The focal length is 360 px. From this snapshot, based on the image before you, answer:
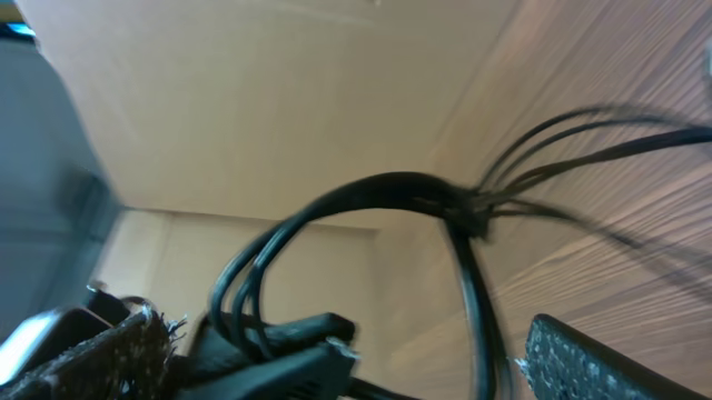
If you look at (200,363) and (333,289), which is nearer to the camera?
(200,363)

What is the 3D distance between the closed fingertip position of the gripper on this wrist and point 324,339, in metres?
0.046

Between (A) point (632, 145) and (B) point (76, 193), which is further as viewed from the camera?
(B) point (76, 193)

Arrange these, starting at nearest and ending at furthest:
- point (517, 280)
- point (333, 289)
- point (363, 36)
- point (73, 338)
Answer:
point (73, 338) → point (517, 280) → point (363, 36) → point (333, 289)

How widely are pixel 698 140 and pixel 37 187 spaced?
3.130 m

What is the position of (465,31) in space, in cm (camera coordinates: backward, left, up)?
(-61.0, -19.2, 28.3)

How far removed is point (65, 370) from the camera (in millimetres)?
62

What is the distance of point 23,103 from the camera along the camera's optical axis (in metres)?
2.149

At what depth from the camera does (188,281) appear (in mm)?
1030

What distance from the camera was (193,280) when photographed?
40.73 inches

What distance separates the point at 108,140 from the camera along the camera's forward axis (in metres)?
0.795

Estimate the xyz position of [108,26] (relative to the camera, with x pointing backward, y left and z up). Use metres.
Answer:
(-0.577, 0.395, 0.278)

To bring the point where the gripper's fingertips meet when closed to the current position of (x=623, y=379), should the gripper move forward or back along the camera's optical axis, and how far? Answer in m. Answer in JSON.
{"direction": "back", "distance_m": 0.033}

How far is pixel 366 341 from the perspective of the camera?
1071 mm

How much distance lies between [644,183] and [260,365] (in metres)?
0.398

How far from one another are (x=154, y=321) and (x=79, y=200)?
3201 mm

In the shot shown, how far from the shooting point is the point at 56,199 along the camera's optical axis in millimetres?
2460

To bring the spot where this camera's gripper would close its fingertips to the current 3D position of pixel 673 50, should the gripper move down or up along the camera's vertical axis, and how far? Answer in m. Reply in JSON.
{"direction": "up", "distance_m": 0.175}

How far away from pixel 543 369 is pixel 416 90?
67.9cm

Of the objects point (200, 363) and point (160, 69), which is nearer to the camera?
point (200, 363)

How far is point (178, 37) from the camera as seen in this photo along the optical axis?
1.959 feet

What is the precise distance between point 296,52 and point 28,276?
2.714 metres

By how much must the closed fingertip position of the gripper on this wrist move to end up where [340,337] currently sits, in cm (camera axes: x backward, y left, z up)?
(-4.2, 0.4, -1.8)

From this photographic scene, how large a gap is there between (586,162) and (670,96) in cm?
10.4

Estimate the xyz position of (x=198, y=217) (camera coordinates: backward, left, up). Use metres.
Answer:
(-1.124, 0.482, -0.060)

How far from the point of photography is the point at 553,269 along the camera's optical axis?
1.507ft

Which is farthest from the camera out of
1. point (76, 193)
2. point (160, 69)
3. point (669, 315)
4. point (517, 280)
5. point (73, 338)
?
point (76, 193)
